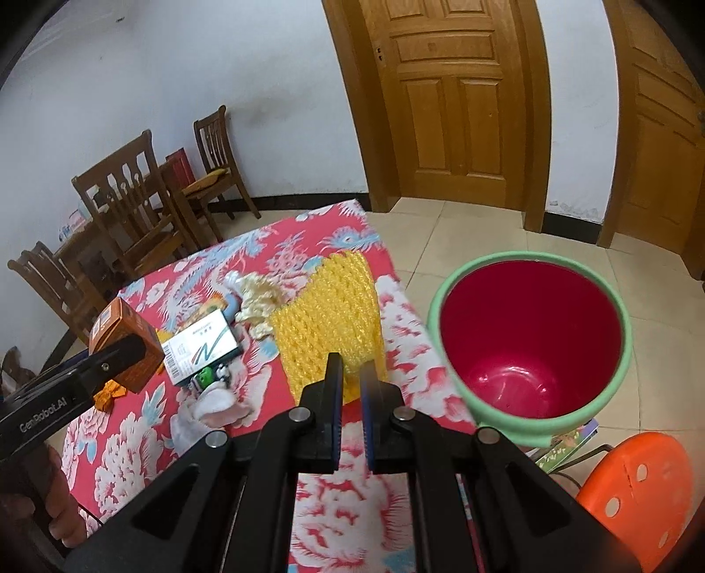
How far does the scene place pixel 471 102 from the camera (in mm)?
1026

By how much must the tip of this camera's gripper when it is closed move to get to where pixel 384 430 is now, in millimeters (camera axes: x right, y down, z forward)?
(9, 4, -57)

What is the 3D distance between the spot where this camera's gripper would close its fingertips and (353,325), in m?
0.02

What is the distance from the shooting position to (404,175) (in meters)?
1.53

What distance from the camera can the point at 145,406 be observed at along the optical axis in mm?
234

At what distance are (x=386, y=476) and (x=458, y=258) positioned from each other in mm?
1107

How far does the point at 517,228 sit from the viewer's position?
119.1 cm

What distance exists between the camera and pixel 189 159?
1881 millimetres

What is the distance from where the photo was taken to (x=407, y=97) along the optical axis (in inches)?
45.93

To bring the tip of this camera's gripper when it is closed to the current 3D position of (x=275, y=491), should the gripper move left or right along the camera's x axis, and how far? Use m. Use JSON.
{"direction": "left", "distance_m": 0.017}

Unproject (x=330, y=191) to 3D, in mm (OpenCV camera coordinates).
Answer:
(-128, -642, 1638)

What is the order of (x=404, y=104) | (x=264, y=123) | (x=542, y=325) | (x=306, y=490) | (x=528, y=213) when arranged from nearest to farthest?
(x=306, y=490), (x=542, y=325), (x=528, y=213), (x=404, y=104), (x=264, y=123)

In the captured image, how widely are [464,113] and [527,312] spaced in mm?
1249

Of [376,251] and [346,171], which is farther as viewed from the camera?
[346,171]

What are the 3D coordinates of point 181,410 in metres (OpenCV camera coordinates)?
(-0.142, 0.099, 0.180)

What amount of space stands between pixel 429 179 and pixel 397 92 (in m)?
0.56

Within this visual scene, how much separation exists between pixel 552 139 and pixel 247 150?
1.86 metres

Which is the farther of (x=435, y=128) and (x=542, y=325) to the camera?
(x=435, y=128)

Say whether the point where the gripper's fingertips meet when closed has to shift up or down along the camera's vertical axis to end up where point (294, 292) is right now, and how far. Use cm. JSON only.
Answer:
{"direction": "up", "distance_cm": 3.6}

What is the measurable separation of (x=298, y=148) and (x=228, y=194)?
878 mm

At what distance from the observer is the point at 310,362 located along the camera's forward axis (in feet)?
0.44

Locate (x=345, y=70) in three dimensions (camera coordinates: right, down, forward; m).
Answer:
(-0.025, -1.093, 1.008)

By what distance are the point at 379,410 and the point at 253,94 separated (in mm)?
1881

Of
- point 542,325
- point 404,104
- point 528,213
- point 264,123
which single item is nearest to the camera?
point 542,325

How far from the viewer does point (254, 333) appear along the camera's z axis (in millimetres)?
275

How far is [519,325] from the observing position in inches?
14.87

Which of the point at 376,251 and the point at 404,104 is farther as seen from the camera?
the point at 404,104
